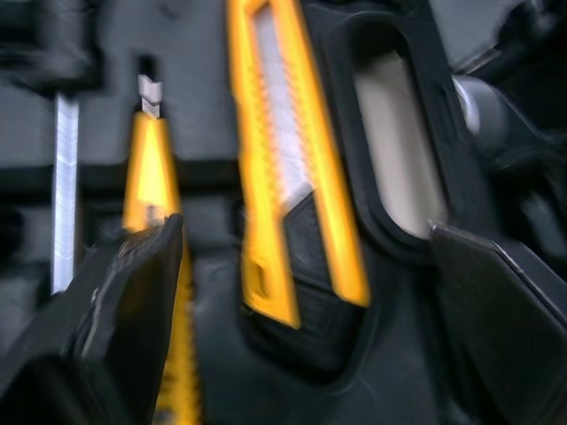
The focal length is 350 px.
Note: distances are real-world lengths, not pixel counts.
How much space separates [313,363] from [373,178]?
0.206ft

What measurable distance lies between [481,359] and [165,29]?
145mm

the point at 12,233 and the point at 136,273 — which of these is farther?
the point at 12,233

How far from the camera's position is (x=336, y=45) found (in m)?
0.134

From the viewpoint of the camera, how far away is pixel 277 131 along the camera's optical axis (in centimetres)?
12.1

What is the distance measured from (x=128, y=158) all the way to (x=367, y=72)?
9.9 centimetres

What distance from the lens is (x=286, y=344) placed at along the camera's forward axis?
0.339 ft

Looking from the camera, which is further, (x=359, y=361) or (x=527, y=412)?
(x=359, y=361)

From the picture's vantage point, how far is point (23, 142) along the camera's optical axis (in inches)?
4.24

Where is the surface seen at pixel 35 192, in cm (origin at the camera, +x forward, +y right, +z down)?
(10.6, -7.6, -0.6)

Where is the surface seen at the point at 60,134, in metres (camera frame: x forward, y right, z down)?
(0.110, -0.072, -0.025)

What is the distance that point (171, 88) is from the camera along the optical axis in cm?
12.1

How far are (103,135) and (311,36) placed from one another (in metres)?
0.085

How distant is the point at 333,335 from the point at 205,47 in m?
0.110

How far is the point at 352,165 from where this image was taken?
11.9 centimetres

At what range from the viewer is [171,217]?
91 mm

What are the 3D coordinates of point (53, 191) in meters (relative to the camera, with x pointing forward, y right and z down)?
(0.106, -0.071, -0.006)

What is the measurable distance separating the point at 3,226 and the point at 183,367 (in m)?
0.068

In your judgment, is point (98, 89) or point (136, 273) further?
point (98, 89)

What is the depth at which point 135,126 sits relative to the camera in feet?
0.377

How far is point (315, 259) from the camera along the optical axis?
109 millimetres
